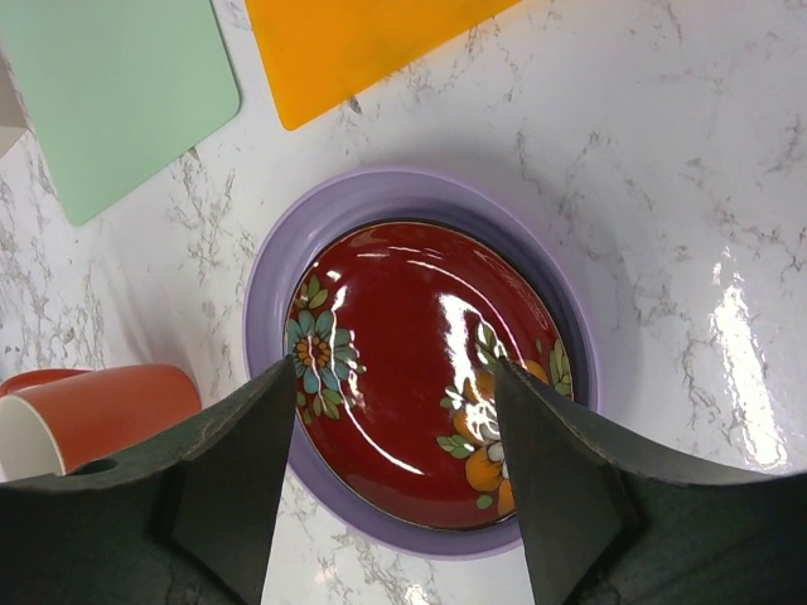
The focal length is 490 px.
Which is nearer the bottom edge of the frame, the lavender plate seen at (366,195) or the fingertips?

The fingertips are nearer the bottom of the frame than the lavender plate seen at (366,195).

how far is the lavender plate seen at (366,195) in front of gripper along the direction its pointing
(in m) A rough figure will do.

Approximately 0.12 metres.

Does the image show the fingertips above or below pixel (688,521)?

The fingertips appear above pixel (688,521) in the image.

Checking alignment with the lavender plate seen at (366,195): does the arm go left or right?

Going by the photo, left.

